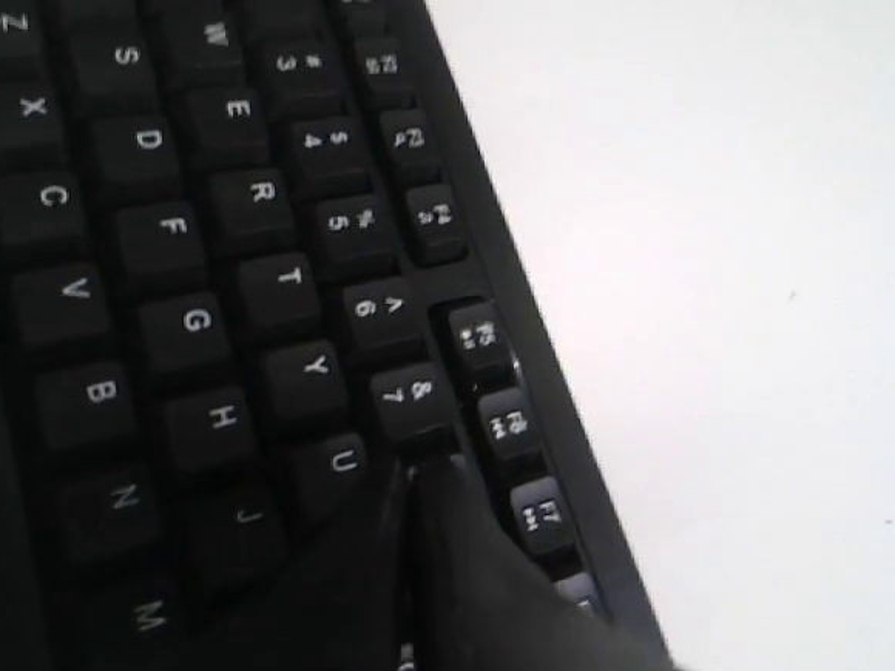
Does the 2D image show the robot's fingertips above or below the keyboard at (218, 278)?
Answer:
Below
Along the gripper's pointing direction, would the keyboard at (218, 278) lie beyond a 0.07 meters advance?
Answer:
No
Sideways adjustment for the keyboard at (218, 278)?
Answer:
36 millimeters left
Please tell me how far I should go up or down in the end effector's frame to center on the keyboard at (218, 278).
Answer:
33 millimeters up
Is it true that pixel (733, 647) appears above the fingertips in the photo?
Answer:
No
